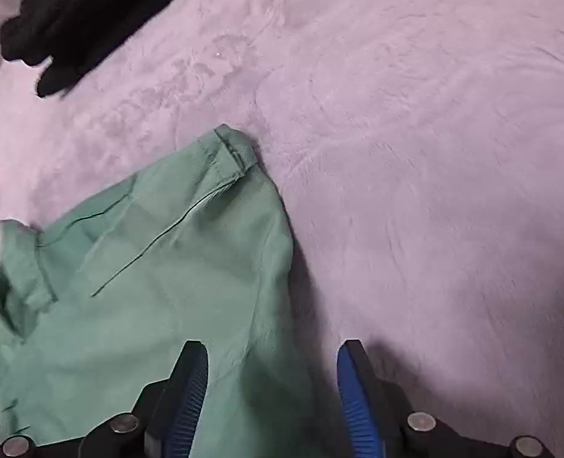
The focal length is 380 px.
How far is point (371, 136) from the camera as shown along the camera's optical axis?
0.438ft

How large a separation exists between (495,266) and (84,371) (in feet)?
0.68

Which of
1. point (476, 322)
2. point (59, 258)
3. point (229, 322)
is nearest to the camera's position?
point (476, 322)

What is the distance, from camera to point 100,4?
25.3 centimetres

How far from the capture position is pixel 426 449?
0.207 ft

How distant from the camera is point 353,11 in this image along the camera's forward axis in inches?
5.49

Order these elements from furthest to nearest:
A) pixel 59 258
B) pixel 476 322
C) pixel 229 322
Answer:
pixel 59 258 > pixel 229 322 > pixel 476 322

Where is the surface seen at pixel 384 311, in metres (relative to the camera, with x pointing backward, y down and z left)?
(-0.123, 0.027, -0.035)

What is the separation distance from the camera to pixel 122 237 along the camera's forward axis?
181 mm

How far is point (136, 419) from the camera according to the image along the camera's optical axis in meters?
0.07

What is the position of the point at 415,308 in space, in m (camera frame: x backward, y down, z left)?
(-0.117, 0.025, -0.044)

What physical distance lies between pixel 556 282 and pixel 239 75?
0.16m

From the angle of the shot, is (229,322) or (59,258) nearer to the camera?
(229,322)

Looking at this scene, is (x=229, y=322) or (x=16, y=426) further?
(x=16, y=426)

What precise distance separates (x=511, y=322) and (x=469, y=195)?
4.2 cm

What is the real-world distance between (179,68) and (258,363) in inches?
6.51

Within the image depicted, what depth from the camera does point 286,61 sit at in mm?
158

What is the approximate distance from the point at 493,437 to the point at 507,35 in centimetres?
13.3

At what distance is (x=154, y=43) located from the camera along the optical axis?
229 mm

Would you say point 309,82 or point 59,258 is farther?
point 59,258

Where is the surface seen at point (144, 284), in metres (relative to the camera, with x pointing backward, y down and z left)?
(-0.170, 0.026, 0.065)

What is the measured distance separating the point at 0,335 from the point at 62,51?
0.27 meters

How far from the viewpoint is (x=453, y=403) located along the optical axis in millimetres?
102
